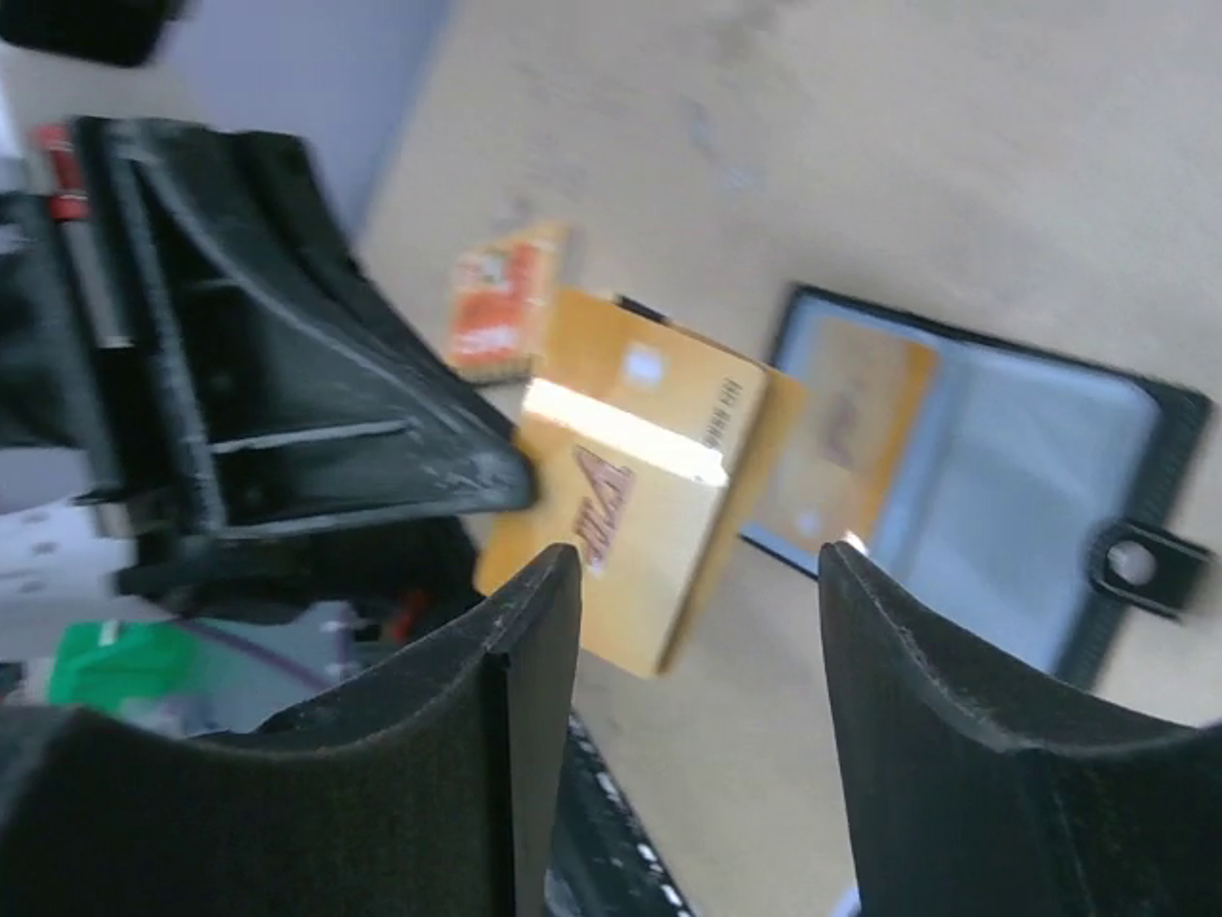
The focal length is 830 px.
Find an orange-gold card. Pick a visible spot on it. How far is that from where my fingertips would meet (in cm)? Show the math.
Where the fingertips would meet: at (697, 557), depth ≈ 15.0 cm
Orange-gold card: at (867, 367), depth ≈ 29.9 cm
Ahead = object depth − fingertip depth = 29.9 − 15.0 = 14.9 cm
Right of the fingertips ≈ 6.0 cm
Down from the fingertips ≈ -5.3 cm
Straight-line distance = √(ahead² + right² + down²) = √(14.9² + 6.0² + (-5.3)²) = 16.9 cm
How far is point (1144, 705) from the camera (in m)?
0.237
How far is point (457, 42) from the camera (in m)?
0.546
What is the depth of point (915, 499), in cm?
28.2
